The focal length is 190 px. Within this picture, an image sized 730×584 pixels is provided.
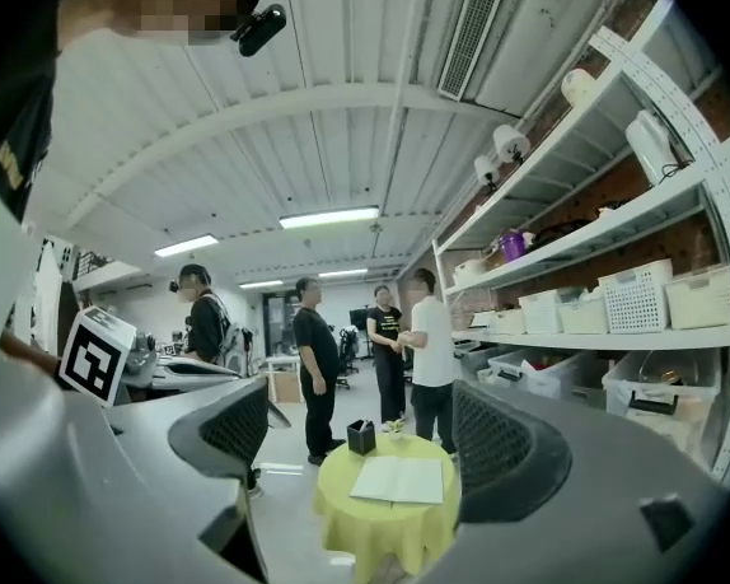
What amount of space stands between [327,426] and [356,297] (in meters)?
4.35

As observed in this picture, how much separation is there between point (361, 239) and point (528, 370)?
3530 millimetres

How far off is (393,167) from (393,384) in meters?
2.50

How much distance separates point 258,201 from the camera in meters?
2.20

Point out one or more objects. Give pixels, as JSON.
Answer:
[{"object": "table", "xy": [384, 536]}, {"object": "notebook", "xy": [399, 479]}]

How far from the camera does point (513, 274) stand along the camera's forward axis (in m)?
1.13

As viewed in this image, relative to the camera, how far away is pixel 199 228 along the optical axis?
238.2 centimetres

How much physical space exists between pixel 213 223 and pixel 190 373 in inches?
127.77

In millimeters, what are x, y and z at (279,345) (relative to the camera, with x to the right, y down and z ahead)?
(-1664, 1044, 3466)

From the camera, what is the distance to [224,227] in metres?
2.54

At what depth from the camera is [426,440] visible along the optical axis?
720 millimetres

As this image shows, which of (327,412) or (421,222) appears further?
(421,222)

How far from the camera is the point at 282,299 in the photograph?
18.048 feet

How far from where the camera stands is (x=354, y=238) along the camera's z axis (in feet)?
12.37

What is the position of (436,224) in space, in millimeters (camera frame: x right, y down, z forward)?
(1247, -1163, 3127)

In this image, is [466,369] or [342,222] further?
[342,222]

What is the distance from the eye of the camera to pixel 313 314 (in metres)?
1.55
